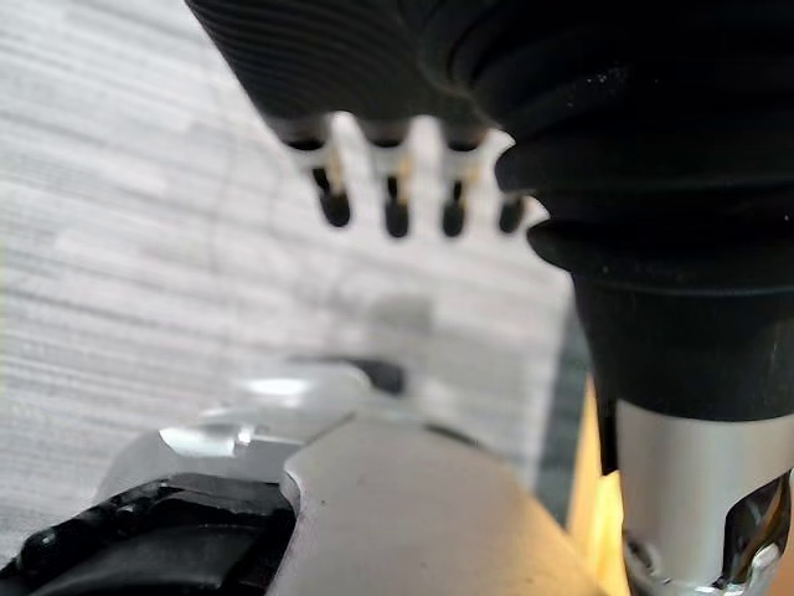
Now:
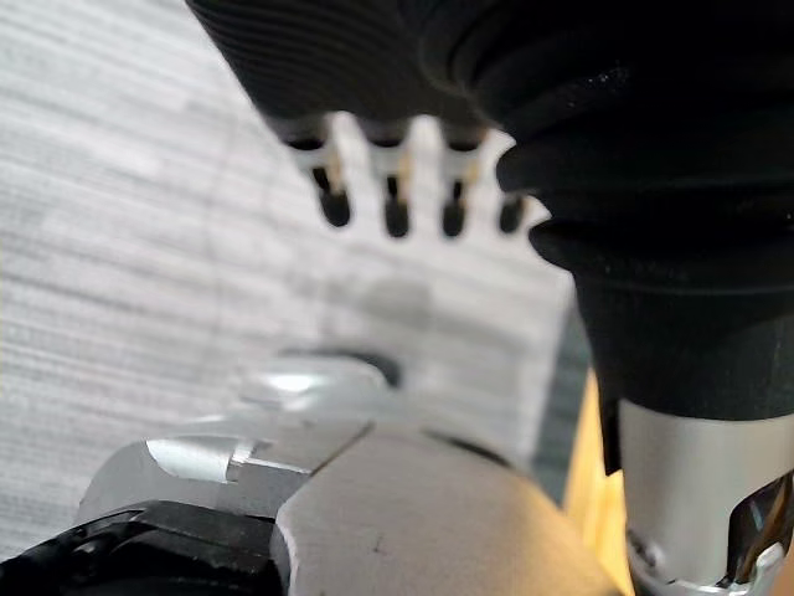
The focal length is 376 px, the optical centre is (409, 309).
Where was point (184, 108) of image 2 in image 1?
[187, 129]
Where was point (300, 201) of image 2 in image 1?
[304, 214]
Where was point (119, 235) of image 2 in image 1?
[129, 252]
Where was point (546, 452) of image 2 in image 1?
[552, 454]
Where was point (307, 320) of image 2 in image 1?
[312, 330]
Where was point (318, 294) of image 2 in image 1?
[323, 304]
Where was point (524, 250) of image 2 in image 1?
[523, 251]
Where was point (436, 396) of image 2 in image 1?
[440, 401]
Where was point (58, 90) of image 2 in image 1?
[67, 113]
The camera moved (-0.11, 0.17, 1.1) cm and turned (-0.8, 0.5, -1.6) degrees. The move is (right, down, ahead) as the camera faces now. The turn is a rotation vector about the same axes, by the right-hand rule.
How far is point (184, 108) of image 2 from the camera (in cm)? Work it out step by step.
In image 1: (187, 129)
Lens distortion: small
Corrected for the turn = (187, 129) rotated by (0.8, -0.5, 1.6) degrees = (186, 115)
Parallax in y = 115 - 108 = 7 px, too small to triangulate
Depth by eye: about 51.5 cm
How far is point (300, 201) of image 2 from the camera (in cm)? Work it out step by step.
In image 1: (304, 214)
Lens distortion: small
Corrected for the turn = (304, 214) rotated by (0.8, -0.5, 1.6) degrees = (303, 205)
Parallax in y = 205 - 201 = 4 px, too small to triangulate
Depth by eye: about 54.3 cm
